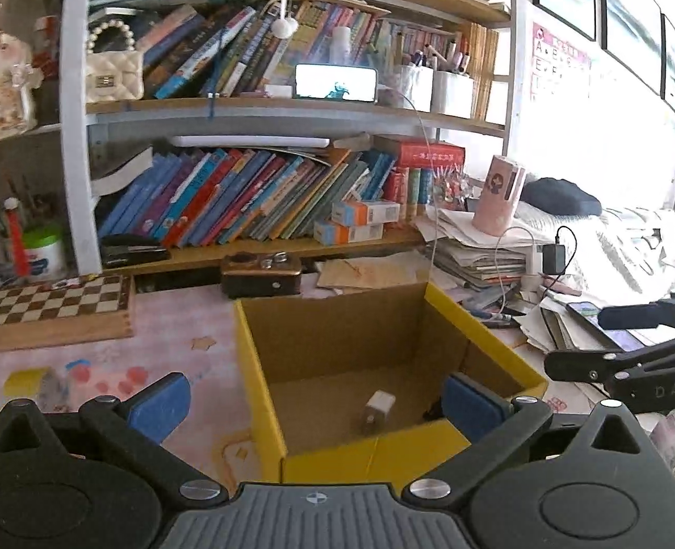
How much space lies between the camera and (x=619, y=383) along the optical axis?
0.471ft

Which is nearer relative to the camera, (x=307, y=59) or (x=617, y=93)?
(x=307, y=59)

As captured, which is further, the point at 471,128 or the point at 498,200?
the point at 471,128

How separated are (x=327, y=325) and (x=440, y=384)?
0.520ft

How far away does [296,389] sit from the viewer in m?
0.448

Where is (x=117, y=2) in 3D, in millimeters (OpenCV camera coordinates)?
(-345, -444, 443)

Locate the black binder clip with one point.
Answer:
(434,413)

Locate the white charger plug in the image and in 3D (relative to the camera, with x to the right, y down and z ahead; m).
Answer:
(379, 406), at (0.045, 0.138, 0.393)

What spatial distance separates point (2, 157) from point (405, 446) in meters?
0.982

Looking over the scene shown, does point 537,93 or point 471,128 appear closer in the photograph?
point 471,128

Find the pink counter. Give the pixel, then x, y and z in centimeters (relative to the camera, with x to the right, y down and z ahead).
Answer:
[172, 333], at (-24.0, 8.5, 53.1)

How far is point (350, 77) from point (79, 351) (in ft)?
2.160

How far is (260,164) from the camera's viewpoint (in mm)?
736

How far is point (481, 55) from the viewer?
2.693 ft

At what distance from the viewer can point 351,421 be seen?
0.408m

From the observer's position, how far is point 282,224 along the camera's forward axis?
80.6cm

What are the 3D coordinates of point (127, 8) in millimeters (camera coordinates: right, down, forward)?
(-340, -448, 469)

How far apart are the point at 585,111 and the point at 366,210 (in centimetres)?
140.2

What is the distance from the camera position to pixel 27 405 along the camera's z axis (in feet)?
0.230

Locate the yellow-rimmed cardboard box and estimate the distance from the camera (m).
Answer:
(250, 349), 0.318 m

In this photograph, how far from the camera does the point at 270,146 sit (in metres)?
0.735
